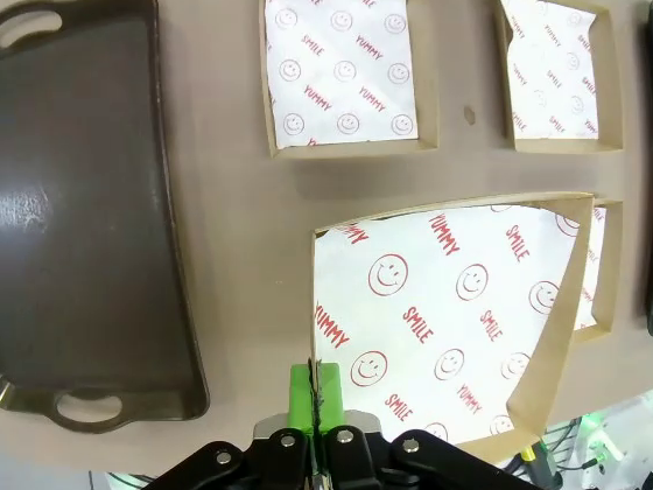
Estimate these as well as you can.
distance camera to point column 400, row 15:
32 centimeters
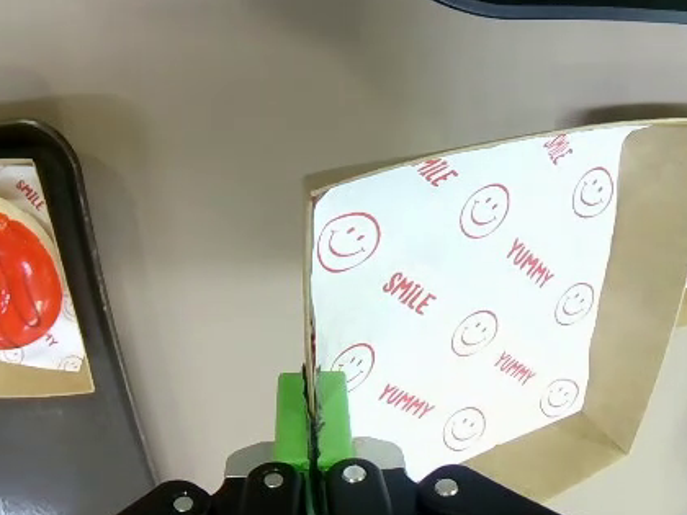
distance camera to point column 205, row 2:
27 centimeters
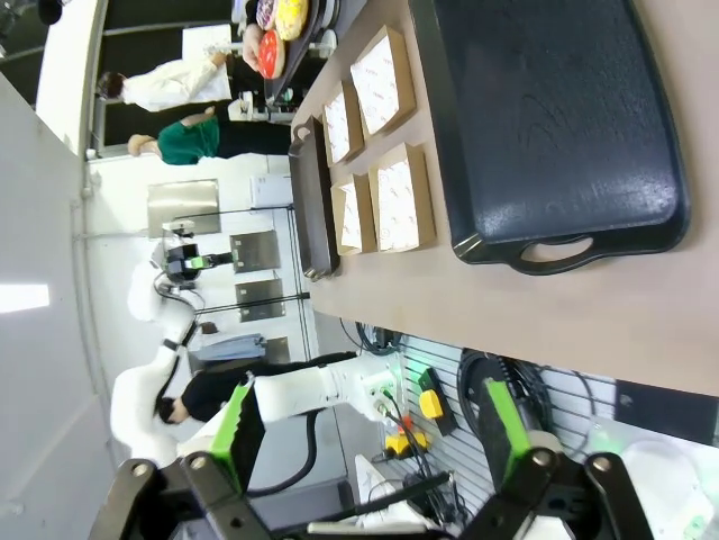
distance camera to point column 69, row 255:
298 centimeters
